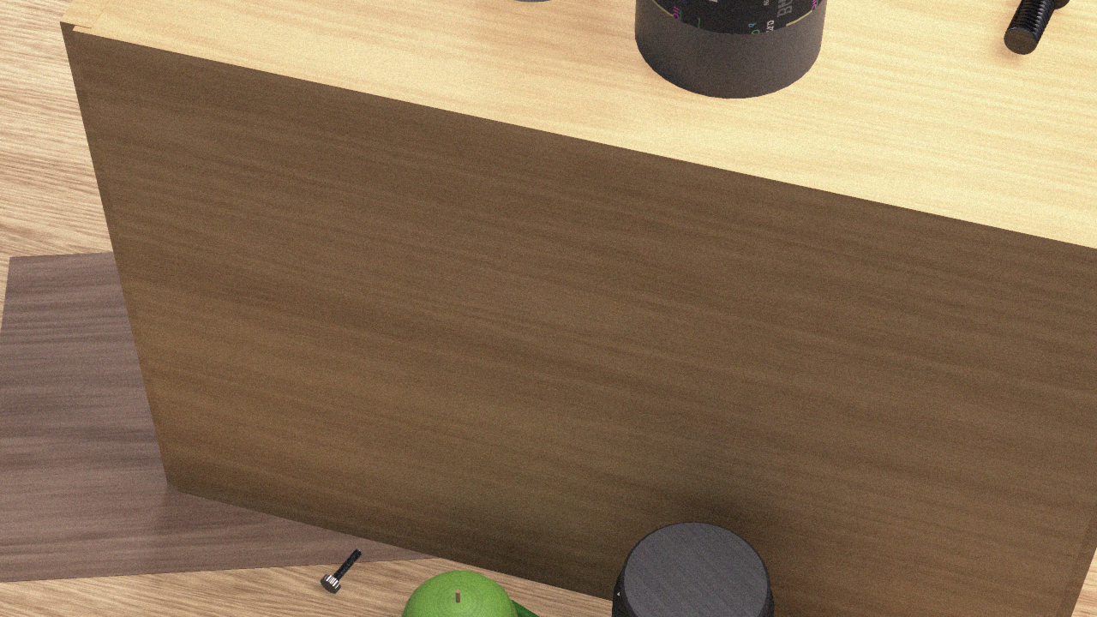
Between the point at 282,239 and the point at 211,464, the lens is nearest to the point at 282,239.
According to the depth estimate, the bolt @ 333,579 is 123.1 centimeters from the camera.
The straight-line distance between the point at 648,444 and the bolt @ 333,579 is 23.2 centimeters.
